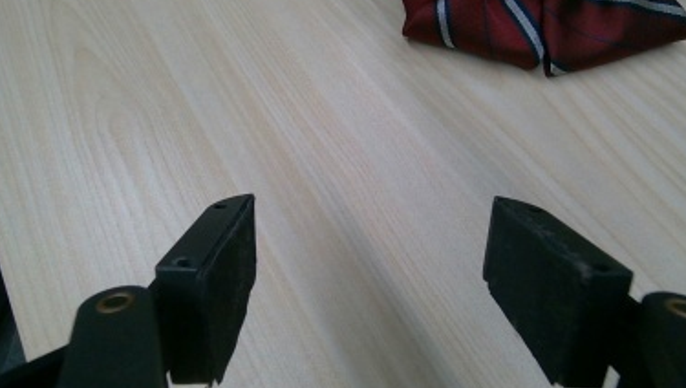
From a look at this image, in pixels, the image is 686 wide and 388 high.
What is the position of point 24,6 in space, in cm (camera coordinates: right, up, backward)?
(-18.4, 10.8, -22.2)

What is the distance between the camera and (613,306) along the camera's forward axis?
0.07m

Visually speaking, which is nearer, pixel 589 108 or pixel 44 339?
pixel 44 339

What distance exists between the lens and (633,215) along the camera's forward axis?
168 mm

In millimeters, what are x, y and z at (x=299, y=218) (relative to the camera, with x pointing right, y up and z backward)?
(-19, -11, -174)

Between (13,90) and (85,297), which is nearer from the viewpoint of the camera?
(85,297)

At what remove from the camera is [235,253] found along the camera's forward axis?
0.08m

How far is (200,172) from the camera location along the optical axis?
0.18m

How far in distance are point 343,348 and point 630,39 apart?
0.19 meters

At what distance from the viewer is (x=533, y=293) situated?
80mm

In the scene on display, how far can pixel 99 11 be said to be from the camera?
0.715ft

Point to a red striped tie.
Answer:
(538, 8)

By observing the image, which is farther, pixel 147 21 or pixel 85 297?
pixel 147 21

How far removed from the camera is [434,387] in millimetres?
149

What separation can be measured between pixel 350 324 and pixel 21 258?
0.489 ft

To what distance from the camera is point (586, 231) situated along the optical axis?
0.548 ft

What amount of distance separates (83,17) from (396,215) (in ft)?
0.67

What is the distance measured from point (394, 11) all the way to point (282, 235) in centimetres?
13.0
